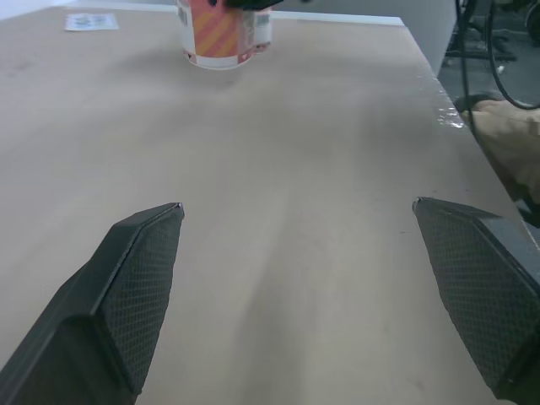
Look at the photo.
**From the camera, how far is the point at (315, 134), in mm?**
299 mm

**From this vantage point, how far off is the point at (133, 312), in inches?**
2.6 in

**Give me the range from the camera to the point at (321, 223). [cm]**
20.8 cm

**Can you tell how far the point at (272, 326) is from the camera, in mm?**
152 mm

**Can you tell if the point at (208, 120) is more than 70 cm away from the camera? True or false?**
false

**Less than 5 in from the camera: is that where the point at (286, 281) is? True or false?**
false

